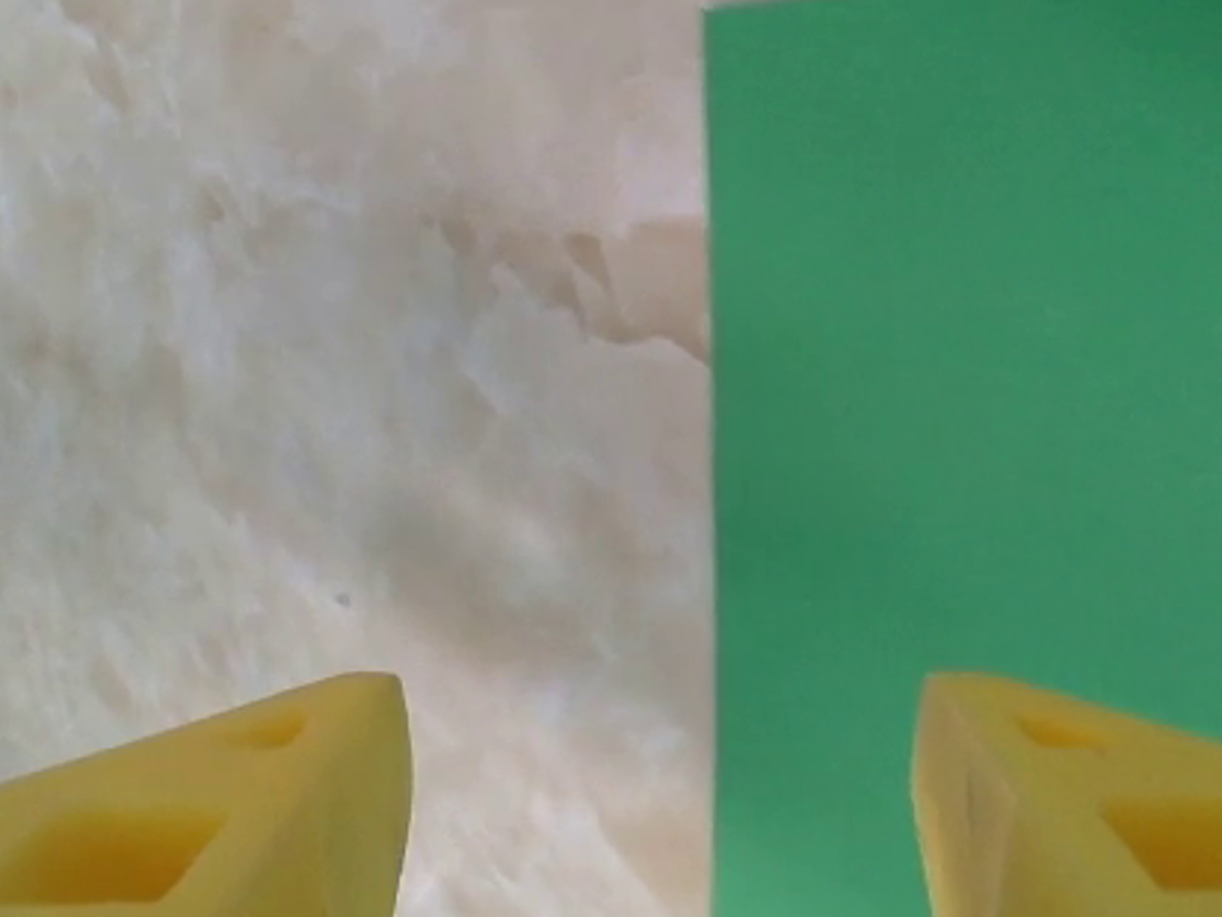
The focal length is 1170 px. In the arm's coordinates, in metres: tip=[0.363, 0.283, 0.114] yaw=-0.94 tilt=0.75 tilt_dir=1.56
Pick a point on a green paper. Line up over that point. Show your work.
Green paper: at (1007, 193)
Going straight down, the gripper lands at: (1068, 500)
Offset right in the picture: about -0.010 m
Offset up in the picture: about 0.048 m
Picture right, in the arm's axes = (cos(yaw), sin(yaw)) = (cos(-0.94), sin(-0.94)) = (0.590, -0.808)
Picture up, in the arm's axes = (-sin(yaw), cos(yaw)) = (0.808, 0.590)
Move = offset right * picture right + offset up * picture up = -0.010 * (0.590, -0.808) + 0.048 * (0.808, 0.590) = (0.033, 0.036) m
Goal = tip + move = (0.363, 0.283) + (0.033, 0.036) = (0.396, 0.319) m
Length of the move = sqrt(0.033^2 + 0.036^2) = 0.049 m
Lined up before moving (within 0.02 m)? 0.049 >= 0.02, so no
